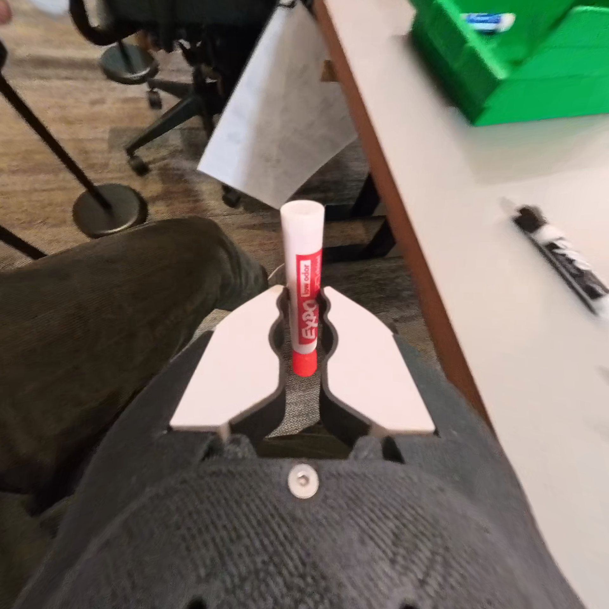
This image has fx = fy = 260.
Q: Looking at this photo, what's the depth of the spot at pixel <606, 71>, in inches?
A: 10.6 in
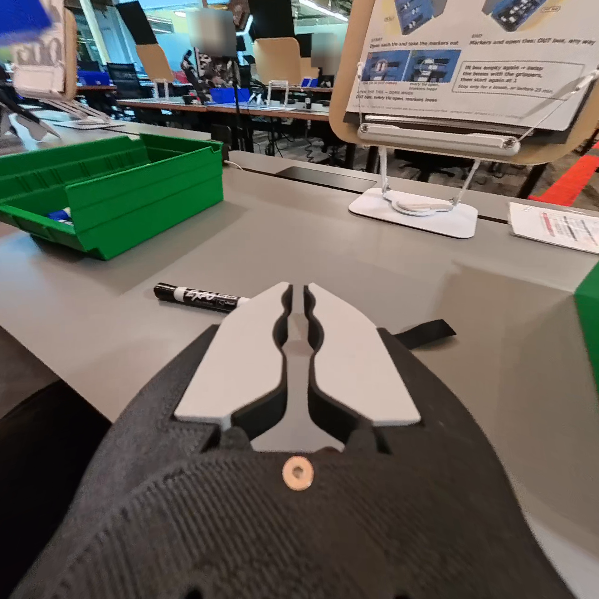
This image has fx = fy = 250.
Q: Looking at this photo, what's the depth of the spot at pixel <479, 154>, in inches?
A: 13.6 in
